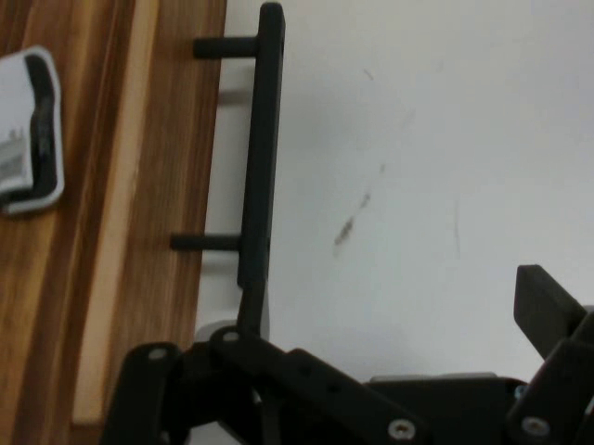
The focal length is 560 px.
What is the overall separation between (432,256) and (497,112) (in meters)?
0.107

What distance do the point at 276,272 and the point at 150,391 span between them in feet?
0.818

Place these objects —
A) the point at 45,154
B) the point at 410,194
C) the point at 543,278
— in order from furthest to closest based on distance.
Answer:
the point at 410,194
the point at 45,154
the point at 543,278

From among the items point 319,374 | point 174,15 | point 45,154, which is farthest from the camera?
point 174,15

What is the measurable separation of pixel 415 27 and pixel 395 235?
0.156 metres

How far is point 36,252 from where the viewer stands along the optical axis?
251mm

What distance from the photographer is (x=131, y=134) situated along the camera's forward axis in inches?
10.93

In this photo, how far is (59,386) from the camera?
0.234 m

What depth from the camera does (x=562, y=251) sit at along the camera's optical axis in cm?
33.4

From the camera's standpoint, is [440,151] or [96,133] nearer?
[96,133]

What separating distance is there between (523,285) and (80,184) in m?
0.193

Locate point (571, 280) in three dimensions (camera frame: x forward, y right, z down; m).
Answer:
(0.328, 0.158, 0.034)

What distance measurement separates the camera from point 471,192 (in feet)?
1.171

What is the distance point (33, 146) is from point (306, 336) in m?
0.186

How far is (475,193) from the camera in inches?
14.02

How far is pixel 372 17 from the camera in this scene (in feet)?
1.349

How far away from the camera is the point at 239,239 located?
0.301 m

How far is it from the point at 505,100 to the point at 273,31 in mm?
158

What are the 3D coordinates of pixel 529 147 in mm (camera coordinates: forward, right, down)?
(359, 147, -47)

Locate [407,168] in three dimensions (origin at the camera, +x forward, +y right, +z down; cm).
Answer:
(37.0, 7.3, -3.5)

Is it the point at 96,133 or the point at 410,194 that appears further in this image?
the point at 410,194

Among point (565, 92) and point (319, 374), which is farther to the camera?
point (565, 92)

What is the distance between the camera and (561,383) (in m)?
0.104
